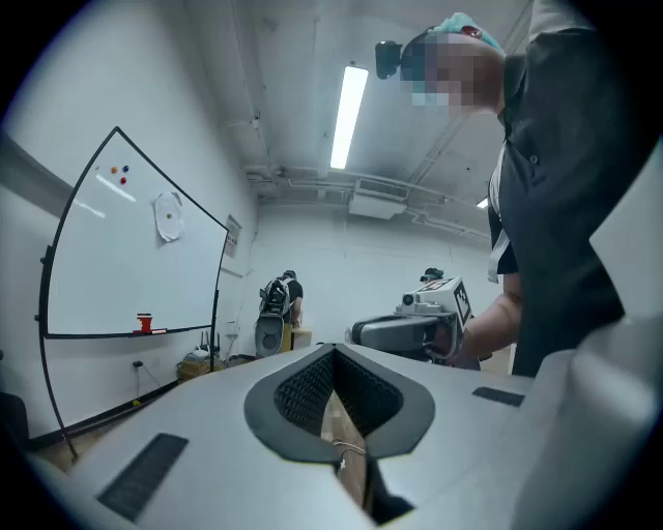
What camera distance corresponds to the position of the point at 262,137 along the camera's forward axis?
1531 mm

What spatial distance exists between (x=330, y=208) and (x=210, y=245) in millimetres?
2513

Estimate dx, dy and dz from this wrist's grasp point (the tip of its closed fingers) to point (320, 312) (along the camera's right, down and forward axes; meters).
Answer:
(-0.200, 0.753, 2.566)

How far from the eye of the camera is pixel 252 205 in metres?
2.67

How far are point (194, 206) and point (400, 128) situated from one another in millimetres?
2537

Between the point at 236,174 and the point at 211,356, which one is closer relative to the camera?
the point at 211,356

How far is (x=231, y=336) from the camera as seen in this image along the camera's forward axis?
7.131 feet

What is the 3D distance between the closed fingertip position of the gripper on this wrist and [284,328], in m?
1.83

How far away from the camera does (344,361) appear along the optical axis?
0.306 feet

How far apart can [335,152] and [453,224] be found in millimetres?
2951

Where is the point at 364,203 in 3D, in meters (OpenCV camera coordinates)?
(0.585, -1.134, 2.673)

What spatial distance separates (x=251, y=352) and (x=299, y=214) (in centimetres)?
275.0

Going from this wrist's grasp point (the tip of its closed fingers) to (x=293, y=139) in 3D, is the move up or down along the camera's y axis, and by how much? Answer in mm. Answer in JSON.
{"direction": "up", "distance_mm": 1846}

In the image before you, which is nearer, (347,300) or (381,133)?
(381,133)

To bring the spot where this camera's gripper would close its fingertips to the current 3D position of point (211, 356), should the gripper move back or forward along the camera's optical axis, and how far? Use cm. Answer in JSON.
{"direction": "forward", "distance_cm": 100.1}

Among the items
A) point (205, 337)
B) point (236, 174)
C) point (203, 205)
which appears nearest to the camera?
point (203, 205)

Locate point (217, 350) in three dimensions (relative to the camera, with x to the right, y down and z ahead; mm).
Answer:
(-1464, 1080, 1598)

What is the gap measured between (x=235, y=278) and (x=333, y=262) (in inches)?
68.06

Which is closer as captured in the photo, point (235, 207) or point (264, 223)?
point (235, 207)

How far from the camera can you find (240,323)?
2.44 m

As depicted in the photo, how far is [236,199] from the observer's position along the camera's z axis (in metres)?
2.09

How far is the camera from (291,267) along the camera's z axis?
110.78 inches

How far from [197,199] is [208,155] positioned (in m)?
0.54

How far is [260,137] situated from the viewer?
150.8cm

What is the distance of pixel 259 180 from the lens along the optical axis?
2403 millimetres

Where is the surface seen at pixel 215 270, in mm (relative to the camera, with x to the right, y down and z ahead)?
(-1017, 39, 1197)

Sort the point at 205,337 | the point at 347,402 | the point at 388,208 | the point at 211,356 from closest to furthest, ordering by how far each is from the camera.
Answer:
the point at 347,402 < the point at 211,356 < the point at 205,337 < the point at 388,208
